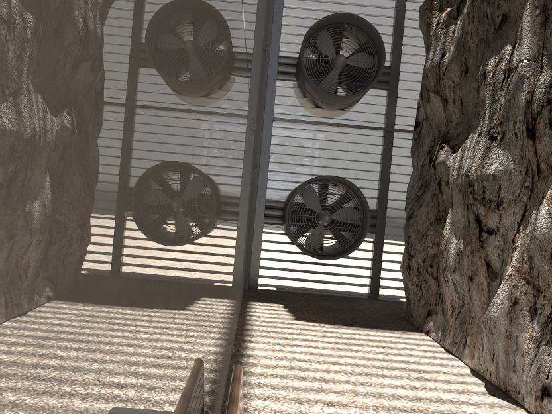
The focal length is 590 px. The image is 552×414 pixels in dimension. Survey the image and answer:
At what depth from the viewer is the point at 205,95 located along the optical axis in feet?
4.47

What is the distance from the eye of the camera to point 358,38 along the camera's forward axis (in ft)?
37.4

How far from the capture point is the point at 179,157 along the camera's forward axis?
1.03 metres

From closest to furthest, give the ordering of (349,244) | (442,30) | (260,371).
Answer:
(260,371)
(442,30)
(349,244)

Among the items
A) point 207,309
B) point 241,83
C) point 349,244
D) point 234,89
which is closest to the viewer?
point 207,309

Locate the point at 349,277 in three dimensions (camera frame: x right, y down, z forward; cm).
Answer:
(157, 151, 1253)

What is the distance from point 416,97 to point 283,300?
520 cm

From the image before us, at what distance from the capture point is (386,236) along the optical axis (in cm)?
1256

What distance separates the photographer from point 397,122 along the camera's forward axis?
12.6 m

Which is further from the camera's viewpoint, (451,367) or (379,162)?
(379,162)

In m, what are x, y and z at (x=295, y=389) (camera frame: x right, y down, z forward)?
(0.19, 1.74, 5.55)

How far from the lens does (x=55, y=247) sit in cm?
43

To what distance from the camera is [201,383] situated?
82.3 inches

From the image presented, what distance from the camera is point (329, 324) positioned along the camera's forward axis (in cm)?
909

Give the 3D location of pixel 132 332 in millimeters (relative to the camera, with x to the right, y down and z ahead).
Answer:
(-185, 162, 753)

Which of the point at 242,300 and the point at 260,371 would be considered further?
the point at 242,300

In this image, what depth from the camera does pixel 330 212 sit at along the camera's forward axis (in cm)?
1206

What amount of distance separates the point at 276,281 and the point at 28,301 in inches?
480

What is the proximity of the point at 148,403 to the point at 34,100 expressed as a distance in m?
0.68

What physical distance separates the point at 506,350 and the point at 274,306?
16.3ft

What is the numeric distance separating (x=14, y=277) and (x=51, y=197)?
0.07m

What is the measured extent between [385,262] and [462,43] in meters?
5.50

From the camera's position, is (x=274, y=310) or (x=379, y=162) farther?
(x=379, y=162)
